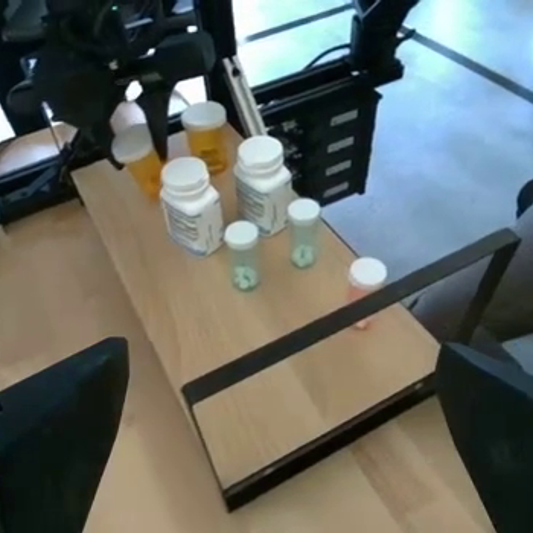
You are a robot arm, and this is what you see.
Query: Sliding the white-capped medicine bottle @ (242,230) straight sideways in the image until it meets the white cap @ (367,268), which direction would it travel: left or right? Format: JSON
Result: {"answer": "right"}
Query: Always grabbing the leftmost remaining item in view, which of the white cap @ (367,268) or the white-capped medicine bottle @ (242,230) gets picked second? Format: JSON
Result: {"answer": "the white cap"}
